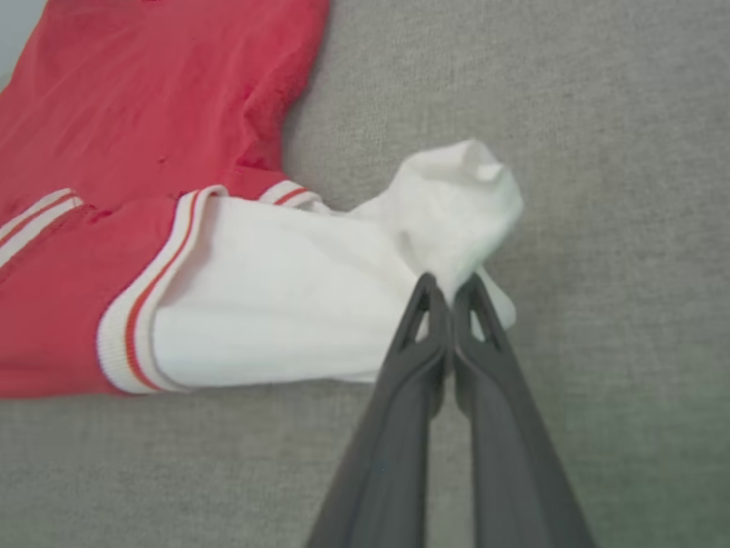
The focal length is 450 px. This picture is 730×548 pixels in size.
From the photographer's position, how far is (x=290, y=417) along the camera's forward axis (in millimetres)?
150

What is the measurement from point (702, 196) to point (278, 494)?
160mm

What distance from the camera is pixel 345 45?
0.225 m

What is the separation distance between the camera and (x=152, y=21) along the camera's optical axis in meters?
0.331

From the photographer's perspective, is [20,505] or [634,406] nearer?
[634,406]

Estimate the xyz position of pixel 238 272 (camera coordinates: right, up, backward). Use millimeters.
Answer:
(-40, 1, -152)

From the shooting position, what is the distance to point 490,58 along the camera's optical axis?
6.98 inches

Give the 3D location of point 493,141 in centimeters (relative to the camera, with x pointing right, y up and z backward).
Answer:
(4.7, 5.0, -15.8)

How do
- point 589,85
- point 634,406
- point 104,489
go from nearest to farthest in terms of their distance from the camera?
point 634,406 → point 589,85 → point 104,489

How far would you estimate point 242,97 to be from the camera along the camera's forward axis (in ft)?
0.744

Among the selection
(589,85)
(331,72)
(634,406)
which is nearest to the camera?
(634,406)

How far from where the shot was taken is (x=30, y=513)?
188 millimetres

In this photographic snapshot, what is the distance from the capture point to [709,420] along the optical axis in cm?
9.9

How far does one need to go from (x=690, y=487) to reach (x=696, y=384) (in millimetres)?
25

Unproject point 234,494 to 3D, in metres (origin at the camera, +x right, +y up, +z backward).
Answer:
(-0.041, -0.070, -0.150)

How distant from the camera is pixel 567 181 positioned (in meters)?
0.139

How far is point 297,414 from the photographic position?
0.492ft

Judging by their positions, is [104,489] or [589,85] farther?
[104,489]

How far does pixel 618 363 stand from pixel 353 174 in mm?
119

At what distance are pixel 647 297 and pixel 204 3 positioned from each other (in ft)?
1.070

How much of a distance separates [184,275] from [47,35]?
310 mm

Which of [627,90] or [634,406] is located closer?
[634,406]

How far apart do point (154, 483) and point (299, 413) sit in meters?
0.059
